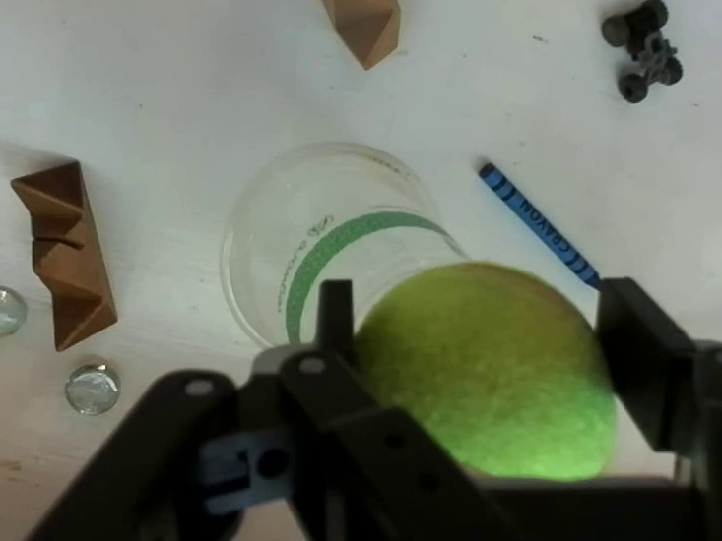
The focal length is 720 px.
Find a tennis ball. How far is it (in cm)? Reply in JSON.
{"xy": [477, 344], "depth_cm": 14.2}
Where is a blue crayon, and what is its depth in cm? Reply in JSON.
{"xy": [490, 174], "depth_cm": 30.1}
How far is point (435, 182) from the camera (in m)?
0.301
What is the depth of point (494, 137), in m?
0.304
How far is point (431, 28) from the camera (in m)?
0.287
